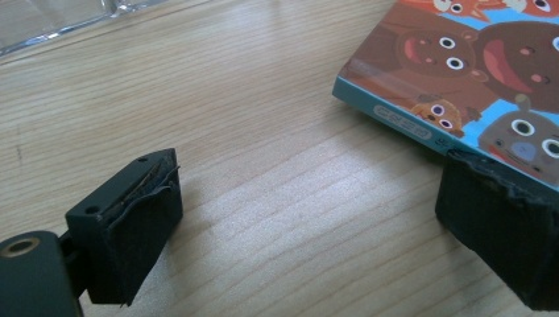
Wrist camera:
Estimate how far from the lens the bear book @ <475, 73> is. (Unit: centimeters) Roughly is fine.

10 centimetres

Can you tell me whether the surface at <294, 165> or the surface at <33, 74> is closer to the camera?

the surface at <294, 165>

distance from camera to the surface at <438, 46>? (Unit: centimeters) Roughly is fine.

10 centimetres

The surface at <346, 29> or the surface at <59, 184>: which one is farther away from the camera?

the surface at <346, 29>

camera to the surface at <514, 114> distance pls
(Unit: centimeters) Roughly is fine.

9 centimetres

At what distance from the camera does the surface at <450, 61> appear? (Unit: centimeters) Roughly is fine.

10 centimetres

